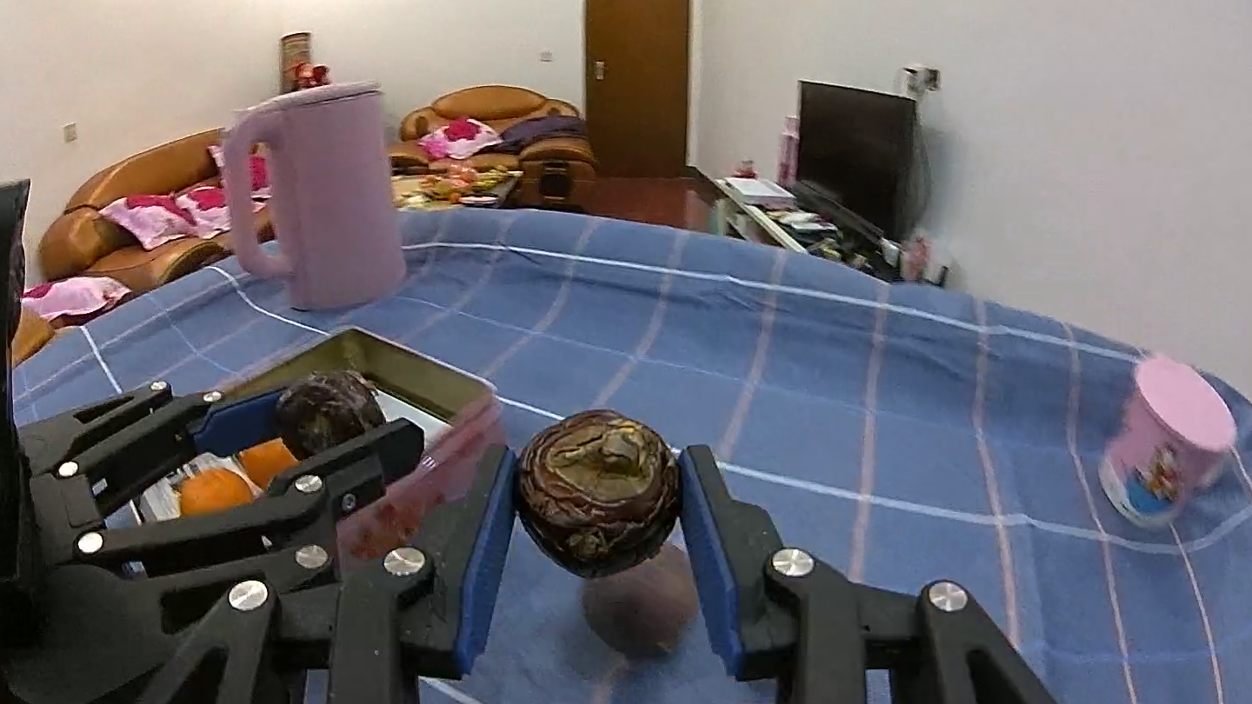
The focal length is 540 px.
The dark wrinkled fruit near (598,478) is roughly 3.5 centimeters across.
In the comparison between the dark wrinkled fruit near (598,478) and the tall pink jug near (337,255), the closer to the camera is the dark wrinkled fruit.
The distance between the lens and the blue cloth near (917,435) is 30.7 centimeters.
